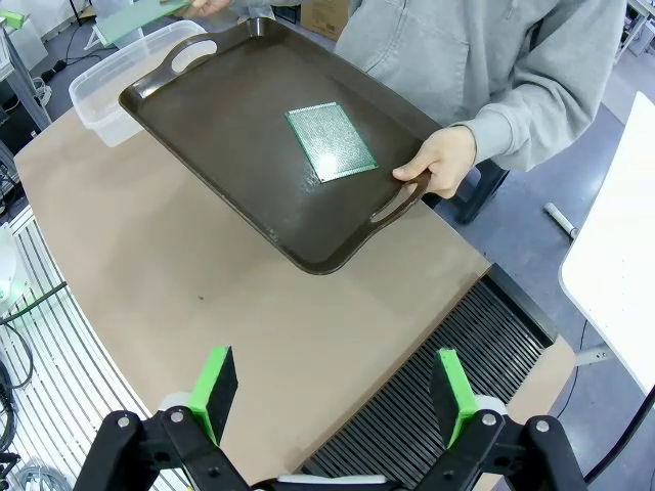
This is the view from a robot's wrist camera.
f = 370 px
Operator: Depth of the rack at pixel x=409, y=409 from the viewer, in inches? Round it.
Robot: Approximately 20in.
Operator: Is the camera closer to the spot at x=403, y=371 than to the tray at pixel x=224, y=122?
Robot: Nope.
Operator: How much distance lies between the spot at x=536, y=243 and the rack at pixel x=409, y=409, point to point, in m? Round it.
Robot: Approximately 1.51m.
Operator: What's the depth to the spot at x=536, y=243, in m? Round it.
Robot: Approximately 1.67m.
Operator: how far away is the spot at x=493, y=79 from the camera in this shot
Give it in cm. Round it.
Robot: Approximately 51cm.
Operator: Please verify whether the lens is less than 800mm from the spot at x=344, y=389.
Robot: Yep.
